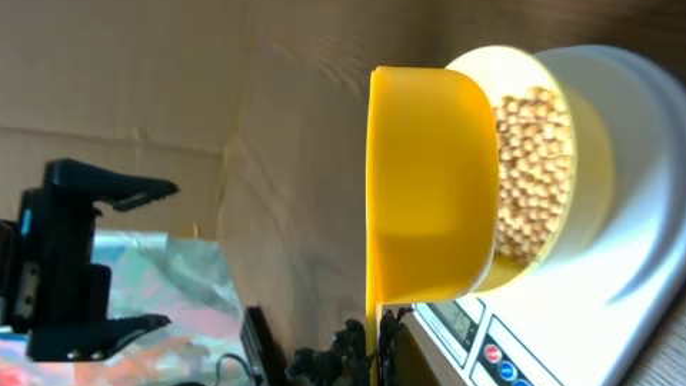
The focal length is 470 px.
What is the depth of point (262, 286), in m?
0.73
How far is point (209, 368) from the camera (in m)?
1.22
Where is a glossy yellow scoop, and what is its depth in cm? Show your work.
Location: (432, 137)
Edges: (366, 210), (495, 210)
Apparent size = 495 − 366 = 129 px
Actual size ≈ 3.0 cm
Distance from the camera = focal length × actual size ÷ apparent size = 470 × 3.0 ÷ 129 = 10.9 cm
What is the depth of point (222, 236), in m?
1.00
